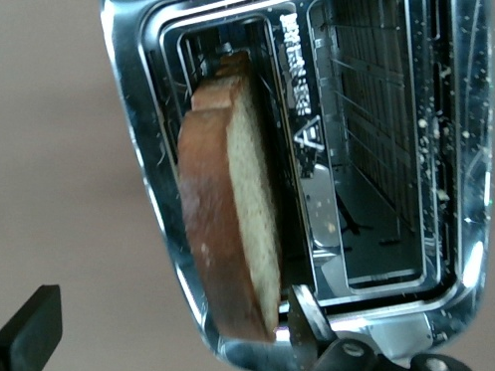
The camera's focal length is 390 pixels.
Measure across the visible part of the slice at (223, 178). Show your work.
Real size: about 10.3 cm
Edge pixels: (206, 80), (252, 340)
Apparent size = sqrt((252 - 206)^2 + (340 - 80)^2) = 264 px
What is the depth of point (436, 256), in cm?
18.2
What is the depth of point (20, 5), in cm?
32.8
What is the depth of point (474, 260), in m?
0.179
